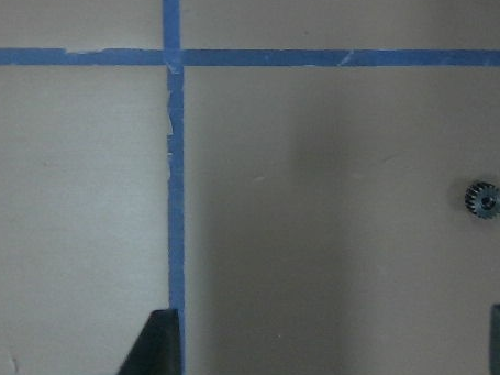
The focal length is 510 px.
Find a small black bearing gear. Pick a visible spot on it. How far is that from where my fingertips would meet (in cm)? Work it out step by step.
Where the fingertips would meet: at (331, 318), depth: about 16.0 cm
Small black bearing gear: at (482, 196), depth: about 31.9 cm
Ahead = object depth - fingertip depth = 31.9 - 16.0 = 15.9 cm
Right of the fingertips: about 10.7 cm
Down from the fingertips: about -1.9 cm
Distance = sqrt(ahead^2 + right^2 + down^2) = sqrt(15.9^2 + 10.7^2 + (-1.9)^2) = 19.3 cm
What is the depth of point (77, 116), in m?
0.309
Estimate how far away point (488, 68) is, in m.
0.315
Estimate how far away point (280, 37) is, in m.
0.308
